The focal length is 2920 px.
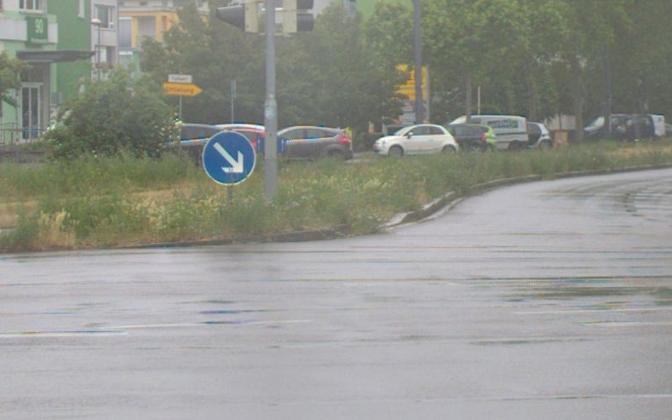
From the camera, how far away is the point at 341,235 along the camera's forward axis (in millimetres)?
32401

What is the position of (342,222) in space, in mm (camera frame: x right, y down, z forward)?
(72, 145, 32850)

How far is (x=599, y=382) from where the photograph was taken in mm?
15604

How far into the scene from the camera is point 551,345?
17981mm

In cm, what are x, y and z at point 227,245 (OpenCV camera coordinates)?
(-114, 37, 3094)

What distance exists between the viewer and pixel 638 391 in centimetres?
1521

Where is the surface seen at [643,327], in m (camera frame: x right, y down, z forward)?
(2.01, 0.76, 19.16)

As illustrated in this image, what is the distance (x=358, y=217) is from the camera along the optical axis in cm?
3352

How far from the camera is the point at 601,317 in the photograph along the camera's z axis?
20120mm

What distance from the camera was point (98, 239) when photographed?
30676 millimetres

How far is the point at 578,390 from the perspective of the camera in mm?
15321

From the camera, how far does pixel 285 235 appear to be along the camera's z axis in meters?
31.7
